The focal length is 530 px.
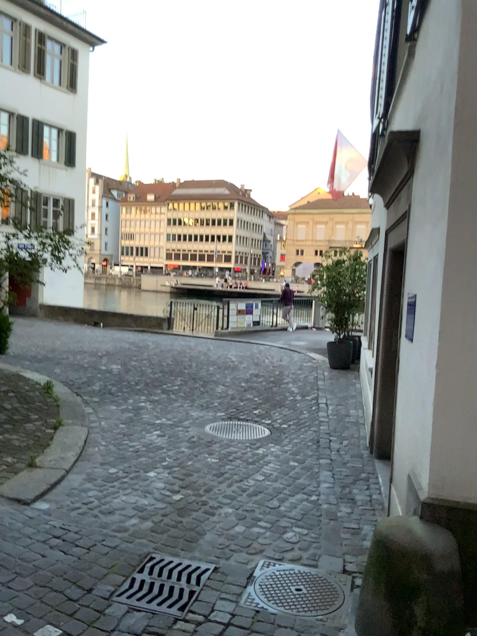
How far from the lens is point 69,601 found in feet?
8.03

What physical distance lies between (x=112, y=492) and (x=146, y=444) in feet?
3.52

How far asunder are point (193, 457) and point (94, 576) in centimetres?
196

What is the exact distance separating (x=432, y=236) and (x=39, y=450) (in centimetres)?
348

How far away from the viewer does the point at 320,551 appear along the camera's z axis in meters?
3.16

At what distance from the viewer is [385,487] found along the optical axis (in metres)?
4.18

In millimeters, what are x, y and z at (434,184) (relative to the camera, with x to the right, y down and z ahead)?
(936, -603, 2506)

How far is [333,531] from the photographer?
11.3ft

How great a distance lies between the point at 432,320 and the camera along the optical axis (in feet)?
8.07

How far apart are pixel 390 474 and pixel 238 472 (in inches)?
51.6

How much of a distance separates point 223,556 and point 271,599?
18.8 inches

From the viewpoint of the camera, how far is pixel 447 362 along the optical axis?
2.32m

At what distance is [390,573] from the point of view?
2.25 metres

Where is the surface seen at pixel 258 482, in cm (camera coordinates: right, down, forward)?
(17, 136, 419)

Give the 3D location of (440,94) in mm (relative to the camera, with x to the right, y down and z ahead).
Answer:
(946, -1014, 2471)

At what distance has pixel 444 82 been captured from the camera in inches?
94.7

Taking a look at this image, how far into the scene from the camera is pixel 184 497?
3791mm
